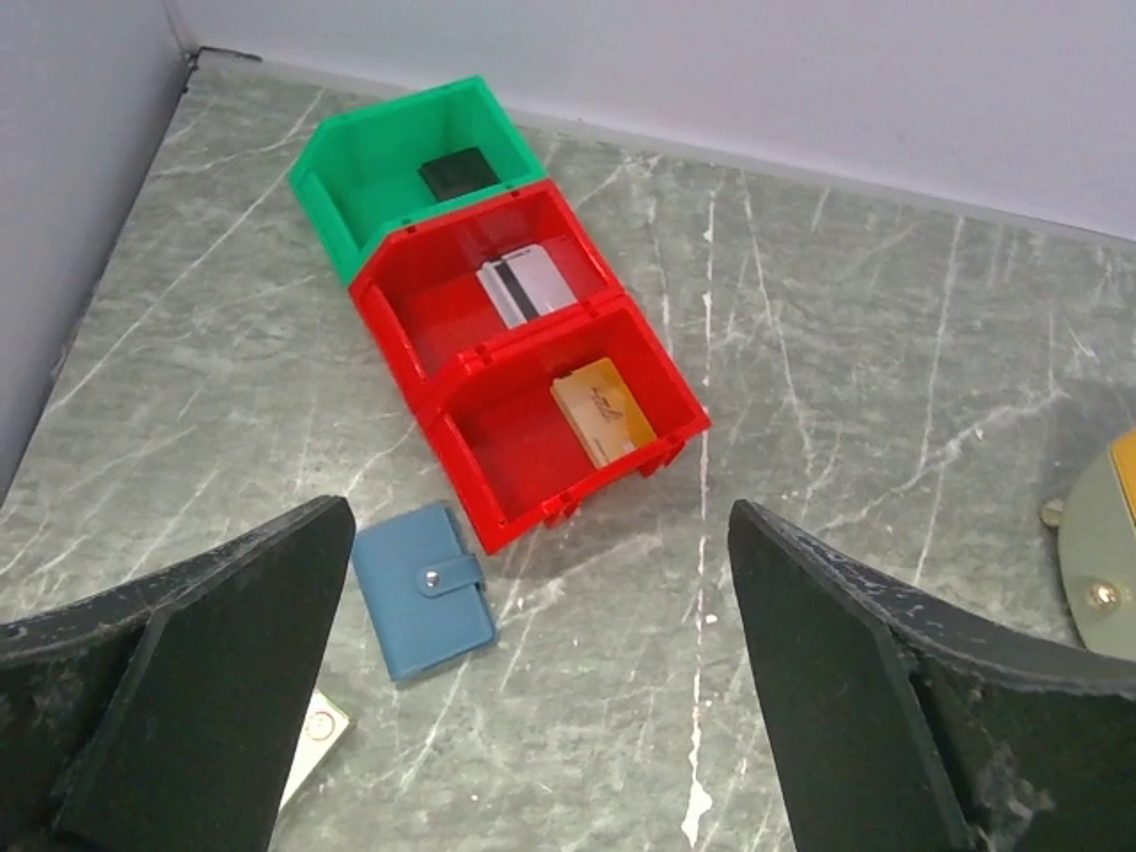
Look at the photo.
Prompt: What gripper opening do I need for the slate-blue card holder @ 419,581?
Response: That'd be about 8cm.

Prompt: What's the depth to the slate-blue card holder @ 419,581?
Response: 48cm, roughly.

